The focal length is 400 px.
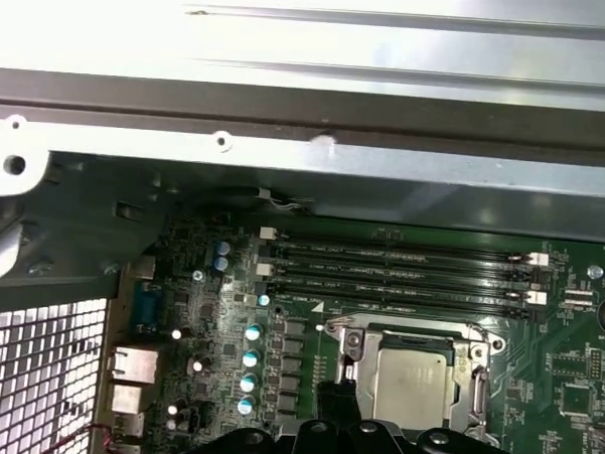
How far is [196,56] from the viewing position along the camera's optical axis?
0.270 meters

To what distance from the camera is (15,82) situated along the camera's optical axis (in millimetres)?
94

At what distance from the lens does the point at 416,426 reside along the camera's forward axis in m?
0.215

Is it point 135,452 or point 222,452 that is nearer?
point 222,452

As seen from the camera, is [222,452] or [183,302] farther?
[183,302]

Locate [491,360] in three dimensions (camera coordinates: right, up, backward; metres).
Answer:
(0.107, -0.076, -0.223)

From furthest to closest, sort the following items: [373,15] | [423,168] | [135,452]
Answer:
[373,15]
[135,452]
[423,168]

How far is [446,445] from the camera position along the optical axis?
0.336 feet

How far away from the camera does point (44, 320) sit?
0.158 meters

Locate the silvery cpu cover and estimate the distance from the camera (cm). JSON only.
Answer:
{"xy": [357, 359], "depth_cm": 22.3}

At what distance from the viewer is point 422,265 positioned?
229 millimetres

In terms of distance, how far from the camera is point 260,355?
0.230m

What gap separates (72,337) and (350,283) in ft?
0.469

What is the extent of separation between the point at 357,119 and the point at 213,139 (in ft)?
0.106

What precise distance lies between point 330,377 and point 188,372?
0.270ft

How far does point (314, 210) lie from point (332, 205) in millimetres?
16

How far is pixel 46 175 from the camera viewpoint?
0.096 m

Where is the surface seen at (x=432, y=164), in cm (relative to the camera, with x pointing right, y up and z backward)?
(2.8, 1.4, -8.7)
